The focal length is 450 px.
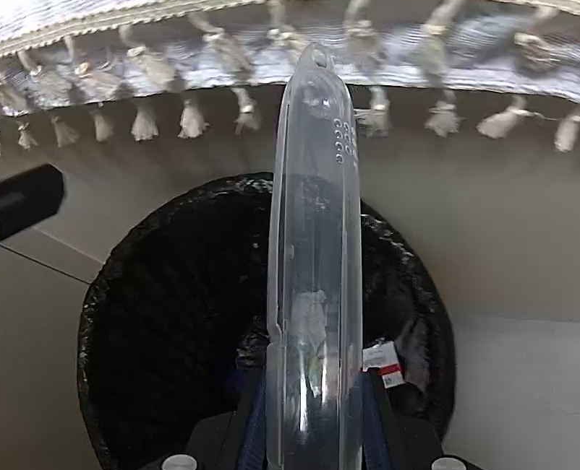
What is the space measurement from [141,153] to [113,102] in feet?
0.359

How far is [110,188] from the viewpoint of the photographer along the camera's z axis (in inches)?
15.81

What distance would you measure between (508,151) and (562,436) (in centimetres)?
76.8

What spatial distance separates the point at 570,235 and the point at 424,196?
0.139 meters

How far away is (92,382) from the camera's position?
30.8 cm

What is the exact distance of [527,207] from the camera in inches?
11.62

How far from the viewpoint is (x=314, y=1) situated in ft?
0.443

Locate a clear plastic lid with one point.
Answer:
(317, 351)

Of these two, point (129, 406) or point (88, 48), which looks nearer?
point (88, 48)

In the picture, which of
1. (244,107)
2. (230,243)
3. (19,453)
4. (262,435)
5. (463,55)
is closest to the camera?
(262,435)

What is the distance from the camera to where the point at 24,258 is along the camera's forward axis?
1.797ft

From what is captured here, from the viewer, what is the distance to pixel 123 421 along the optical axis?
319mm

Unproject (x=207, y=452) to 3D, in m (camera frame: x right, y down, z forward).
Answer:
(-0.017, 0.043, 0.080)

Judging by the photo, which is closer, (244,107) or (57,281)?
(244,107)

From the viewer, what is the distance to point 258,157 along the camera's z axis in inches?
12.20

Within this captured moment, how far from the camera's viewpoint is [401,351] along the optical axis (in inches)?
14.22

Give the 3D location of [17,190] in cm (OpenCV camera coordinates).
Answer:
(-8.7, -1.6, 12.3)

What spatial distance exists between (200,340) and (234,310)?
1.96 inches
